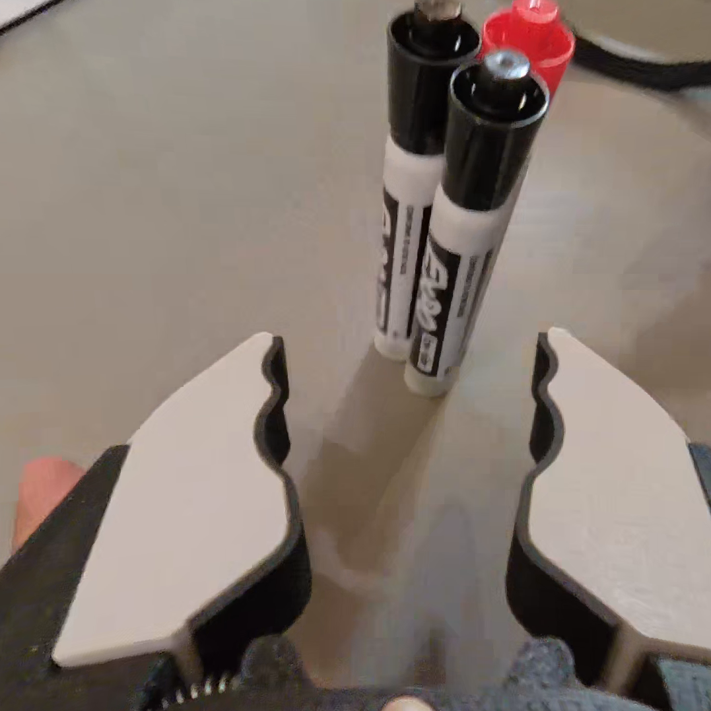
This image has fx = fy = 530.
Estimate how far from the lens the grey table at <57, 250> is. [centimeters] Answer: 22.6 cm
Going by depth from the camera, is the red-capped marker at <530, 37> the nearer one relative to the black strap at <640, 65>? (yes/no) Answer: yes
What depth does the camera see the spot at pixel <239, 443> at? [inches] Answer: 3.6 in
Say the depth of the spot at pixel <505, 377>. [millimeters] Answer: 195 mm
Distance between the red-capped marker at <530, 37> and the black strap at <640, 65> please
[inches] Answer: 9.1 in
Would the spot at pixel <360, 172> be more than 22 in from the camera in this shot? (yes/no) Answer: no
